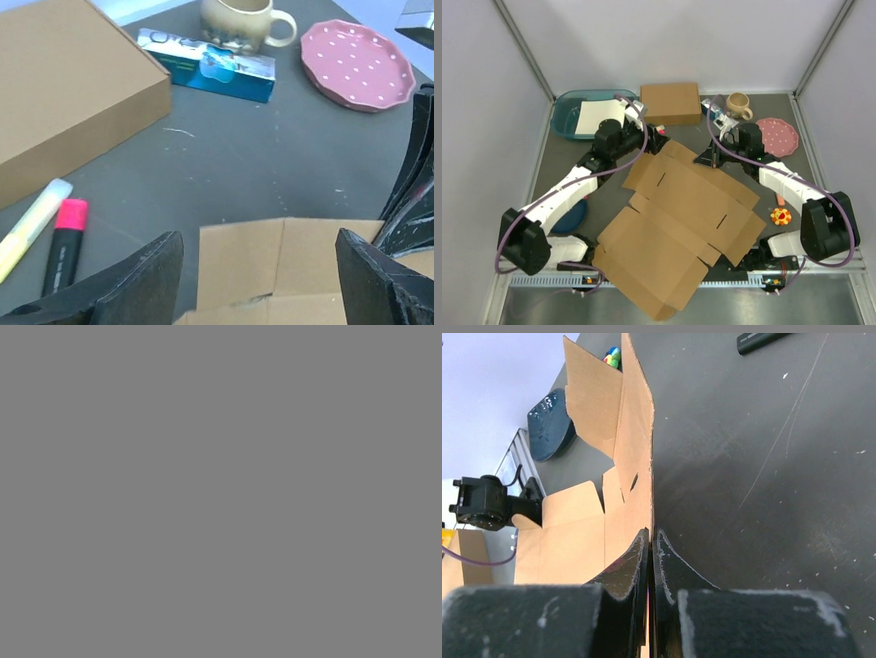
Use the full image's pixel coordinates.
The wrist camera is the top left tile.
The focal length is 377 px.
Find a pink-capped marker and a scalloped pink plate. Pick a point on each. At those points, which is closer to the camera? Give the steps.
Pink-capped marker: pixel (63, 250), depth ≈ 36.0 cm
Scalloped pink plate: pixel (356, 52), depth ≈ 63.2 cm
Comparison: 36.0 < 63.2
Closer: pink-capped marker
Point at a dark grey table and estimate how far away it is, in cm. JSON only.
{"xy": [232, 153], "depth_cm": 48.2}
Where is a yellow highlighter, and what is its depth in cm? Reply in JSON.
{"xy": [24, 243], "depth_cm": 35.7}
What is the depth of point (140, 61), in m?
0.440
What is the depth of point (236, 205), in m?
0.446
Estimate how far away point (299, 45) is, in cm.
62.0
